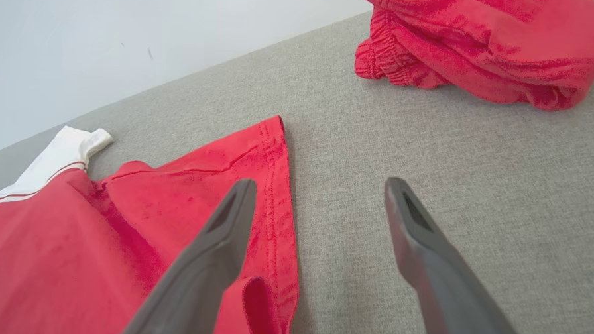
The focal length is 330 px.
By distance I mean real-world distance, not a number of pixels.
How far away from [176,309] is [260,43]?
54.5 centimetres

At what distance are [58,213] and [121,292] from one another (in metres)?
0.122

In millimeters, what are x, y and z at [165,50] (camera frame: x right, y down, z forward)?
(-221, -198, 583)

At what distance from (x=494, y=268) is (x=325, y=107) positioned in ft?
0.567

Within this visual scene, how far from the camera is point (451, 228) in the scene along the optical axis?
0.157 meters

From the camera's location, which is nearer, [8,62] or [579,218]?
[579,218]

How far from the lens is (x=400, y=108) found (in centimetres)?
22.6

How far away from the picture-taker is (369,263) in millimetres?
164

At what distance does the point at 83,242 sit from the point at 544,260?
29.1cm

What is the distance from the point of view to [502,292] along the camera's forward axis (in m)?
0.129

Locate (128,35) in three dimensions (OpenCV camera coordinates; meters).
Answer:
(-0.275, -0.216, 0.568)

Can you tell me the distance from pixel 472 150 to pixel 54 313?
0.963ft

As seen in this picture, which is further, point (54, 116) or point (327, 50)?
point (54, 116)

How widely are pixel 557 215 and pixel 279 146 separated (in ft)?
0.561

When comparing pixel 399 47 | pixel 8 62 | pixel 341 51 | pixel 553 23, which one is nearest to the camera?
pixel 553 23

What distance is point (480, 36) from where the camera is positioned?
16.2cm

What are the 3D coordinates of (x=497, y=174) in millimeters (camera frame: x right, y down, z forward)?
(107, 4, 164)

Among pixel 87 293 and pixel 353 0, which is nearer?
pixel 87 293

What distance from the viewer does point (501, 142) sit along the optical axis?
0.575 feet

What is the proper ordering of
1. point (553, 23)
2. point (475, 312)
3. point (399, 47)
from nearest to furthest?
point (475, 312) → point (553, 23) → point (399, 47)

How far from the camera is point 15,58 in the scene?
0.606 m

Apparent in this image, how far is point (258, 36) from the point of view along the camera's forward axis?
55.1 cm

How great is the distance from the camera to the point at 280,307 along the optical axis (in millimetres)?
166
